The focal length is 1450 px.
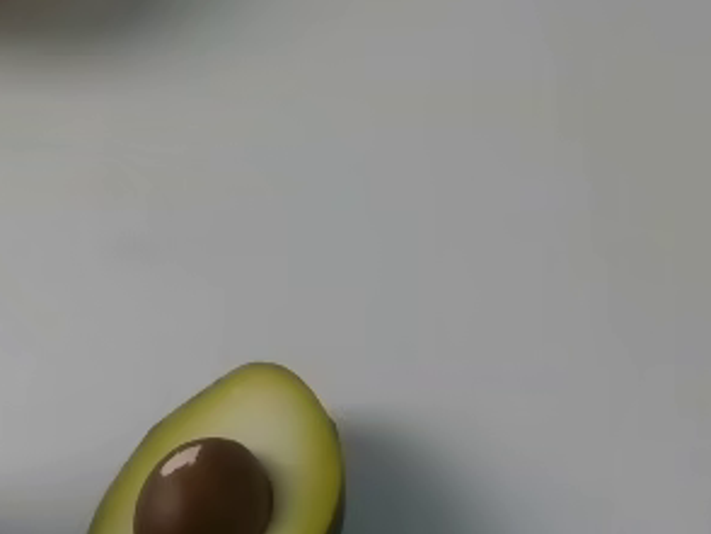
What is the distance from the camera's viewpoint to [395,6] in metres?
0.54

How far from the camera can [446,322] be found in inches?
17.80

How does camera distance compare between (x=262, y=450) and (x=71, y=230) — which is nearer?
(x=262, y=450)

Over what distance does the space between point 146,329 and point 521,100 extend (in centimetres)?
15.3

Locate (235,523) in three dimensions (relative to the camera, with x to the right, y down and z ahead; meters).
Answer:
(-0.029, 0.062, 0.366)

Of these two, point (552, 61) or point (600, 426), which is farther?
point (552, 61)

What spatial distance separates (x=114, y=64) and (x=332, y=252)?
11.9cm

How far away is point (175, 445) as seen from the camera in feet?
1.31

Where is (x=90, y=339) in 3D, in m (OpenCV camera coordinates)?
(-0.079, 0.021, 0.456)

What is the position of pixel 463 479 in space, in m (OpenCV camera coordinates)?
(0.031, 0.061, 0.418)

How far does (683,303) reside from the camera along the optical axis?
451 mm

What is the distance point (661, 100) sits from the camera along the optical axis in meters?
0.51

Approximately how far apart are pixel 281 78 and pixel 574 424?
173 millimetres

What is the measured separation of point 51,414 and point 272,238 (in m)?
0.09

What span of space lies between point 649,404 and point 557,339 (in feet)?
0.12

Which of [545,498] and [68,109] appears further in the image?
[68,109]

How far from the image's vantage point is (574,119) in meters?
0.50

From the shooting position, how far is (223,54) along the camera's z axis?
53.1cm

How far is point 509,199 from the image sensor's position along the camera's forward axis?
18.96 inches

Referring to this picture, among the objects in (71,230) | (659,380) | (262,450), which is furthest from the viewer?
(71,230)

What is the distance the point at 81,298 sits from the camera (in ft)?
1.53

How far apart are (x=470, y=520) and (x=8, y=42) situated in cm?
25.3

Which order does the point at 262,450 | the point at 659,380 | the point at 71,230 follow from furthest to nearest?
the point at 71,230 → the point at 659,380 → the point at 262,450
